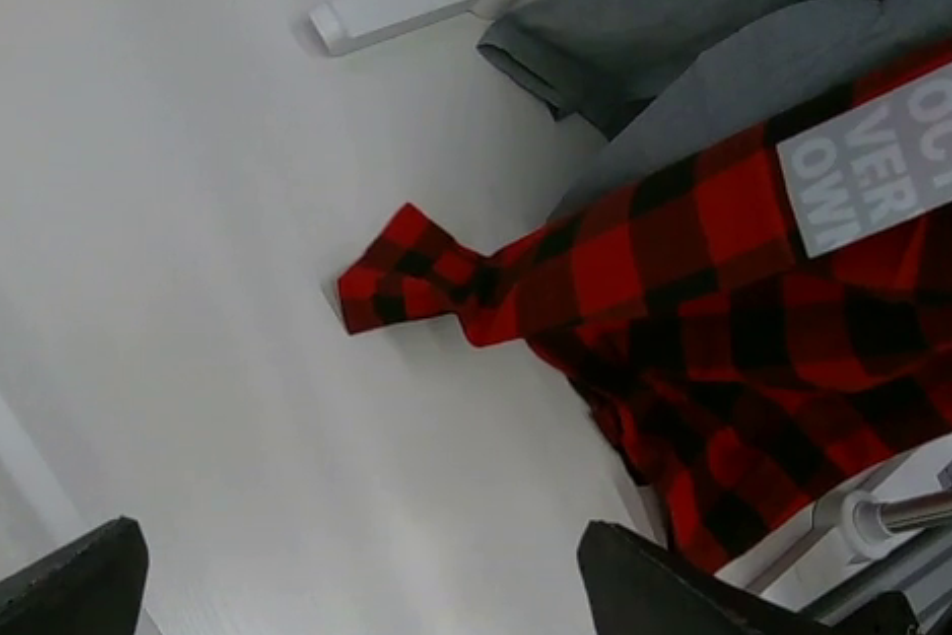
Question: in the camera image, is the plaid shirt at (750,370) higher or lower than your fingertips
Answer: The plaid shirt at (750,370) is higher in the camera image.

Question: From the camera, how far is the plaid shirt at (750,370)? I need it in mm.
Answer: Maybe 464 millimeters.

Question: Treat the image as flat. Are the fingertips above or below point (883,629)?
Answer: The fingertips appear above point (883,629) in the image.

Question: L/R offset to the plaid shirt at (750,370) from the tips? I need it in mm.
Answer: My estimate is 220 millimeters to the right.

